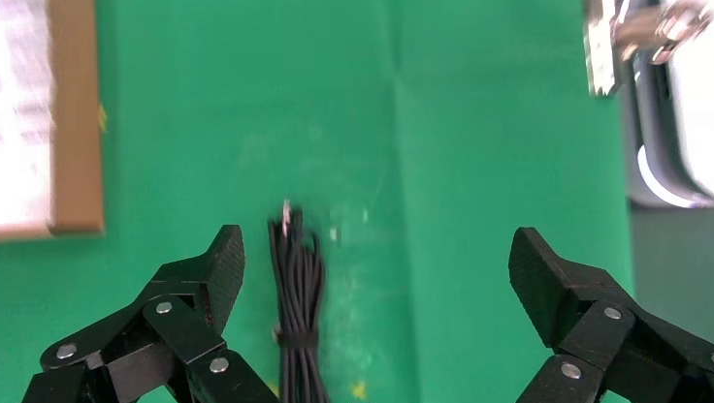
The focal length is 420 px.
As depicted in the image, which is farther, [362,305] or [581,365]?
[362,305]

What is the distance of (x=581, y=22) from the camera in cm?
28.2

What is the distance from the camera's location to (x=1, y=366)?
338 mm

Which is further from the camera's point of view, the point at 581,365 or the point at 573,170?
the point at 573,170

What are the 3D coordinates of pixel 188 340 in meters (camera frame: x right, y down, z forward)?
(-0.037, 0.031, 0.092)

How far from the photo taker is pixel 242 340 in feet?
1.010

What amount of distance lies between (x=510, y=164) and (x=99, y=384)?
10.27 inches

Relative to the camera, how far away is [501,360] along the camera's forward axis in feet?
0.935

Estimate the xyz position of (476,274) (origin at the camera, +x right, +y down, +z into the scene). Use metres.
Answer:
(0.082, 0.050, 0.287)

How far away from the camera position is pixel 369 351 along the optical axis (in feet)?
0.973

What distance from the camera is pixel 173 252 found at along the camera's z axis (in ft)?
1.041

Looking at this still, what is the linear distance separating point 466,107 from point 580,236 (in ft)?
0.380

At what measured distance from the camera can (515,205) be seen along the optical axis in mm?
285

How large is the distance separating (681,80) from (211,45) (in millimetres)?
329

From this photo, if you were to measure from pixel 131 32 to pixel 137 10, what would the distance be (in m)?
0.018

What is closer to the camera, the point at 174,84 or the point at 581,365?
the point at 581,365

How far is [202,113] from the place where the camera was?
1.041 feet

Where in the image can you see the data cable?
(299, 310)
